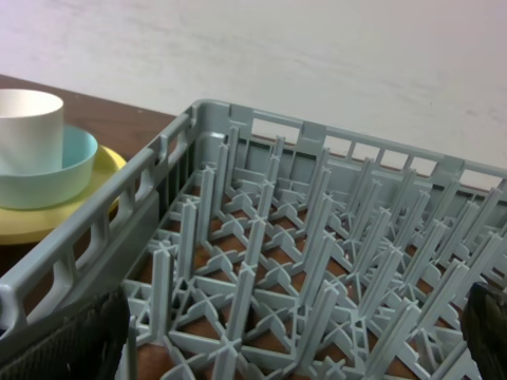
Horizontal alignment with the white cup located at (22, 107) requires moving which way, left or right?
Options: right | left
left
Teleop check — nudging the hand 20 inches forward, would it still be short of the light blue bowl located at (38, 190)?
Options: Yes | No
No
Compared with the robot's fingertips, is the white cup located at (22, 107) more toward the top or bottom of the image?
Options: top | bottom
top
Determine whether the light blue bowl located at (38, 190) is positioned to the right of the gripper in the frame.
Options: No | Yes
No
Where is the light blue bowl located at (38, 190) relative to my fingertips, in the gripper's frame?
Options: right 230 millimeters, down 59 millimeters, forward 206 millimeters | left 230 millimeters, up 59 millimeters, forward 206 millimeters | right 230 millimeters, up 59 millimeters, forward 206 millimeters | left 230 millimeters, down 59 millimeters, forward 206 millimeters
left 230 millimeters, down 59 millimeters, forward 206 millimeters
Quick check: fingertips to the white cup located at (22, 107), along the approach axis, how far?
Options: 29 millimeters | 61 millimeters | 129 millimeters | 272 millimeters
272 millimeters
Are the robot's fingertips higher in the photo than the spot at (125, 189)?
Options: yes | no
no
